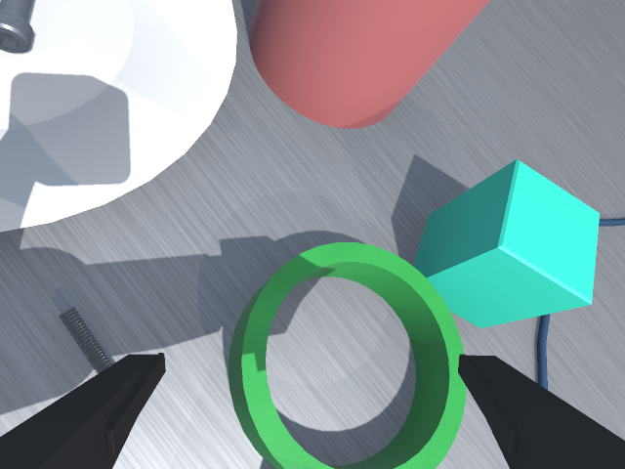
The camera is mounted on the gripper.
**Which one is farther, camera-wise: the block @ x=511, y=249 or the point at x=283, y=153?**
The point at x=283, y=153.

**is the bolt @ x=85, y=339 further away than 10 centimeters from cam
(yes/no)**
Yes.

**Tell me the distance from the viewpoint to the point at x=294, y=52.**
19.5 centimeters.

